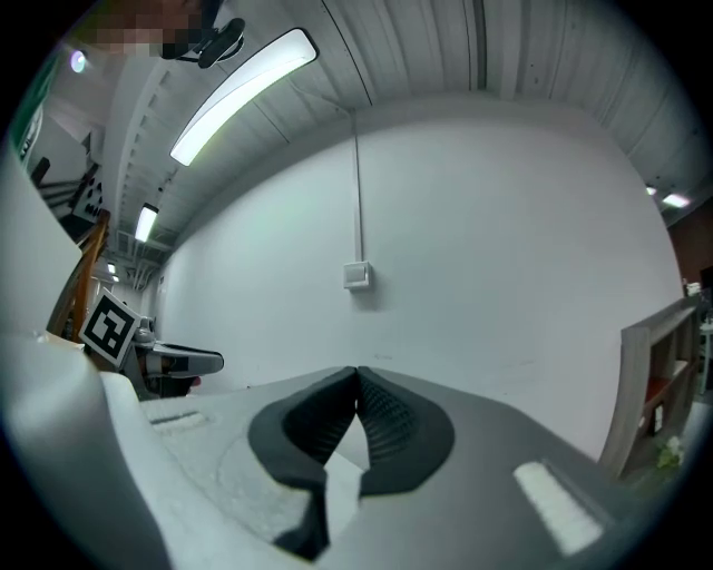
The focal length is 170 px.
**Question:** Now find how far point x=401, y=139 is from point x=408, y=223. [centimeters]
**Answer:** 52.1 centimeters

**Question:** Camera distance of point x=401, y=139? [centimeters]
**Answer:** 68.0 centimeters

**Question:** closer one? point x=298, y=397 / point x=300, y=256
**Answer:** point x=298, y=397

**Question:** I need to know if point x=247, y=296 is closer than 40 centimeters to the camera.
**Answer:** nope

**Question:** Estimate depth: point x=464, y=150. [centimeters]
**Answer:** 55.5 centimeters

**Question:** For this image, determine the depth of point x=308, y=268. [centimeters]
**Answer:** 68.7 centimeters

**Question:** What's the camera depth reading for point x=408, y=223? [centimeters]
**Answer:** 57.5 centimeters

